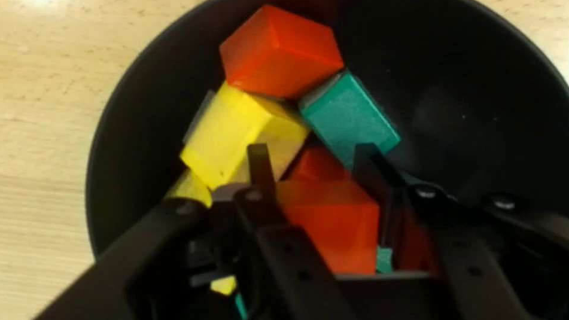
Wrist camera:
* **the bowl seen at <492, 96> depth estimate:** 16.7 cm
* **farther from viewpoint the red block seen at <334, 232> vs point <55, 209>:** Point <55, 209>
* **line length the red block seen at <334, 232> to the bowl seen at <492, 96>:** 7.8 cm
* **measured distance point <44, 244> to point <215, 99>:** 15.6 cm
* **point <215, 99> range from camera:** 17.2 cm
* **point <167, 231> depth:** 10.6 cm
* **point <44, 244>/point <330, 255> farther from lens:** Point <44, 244>
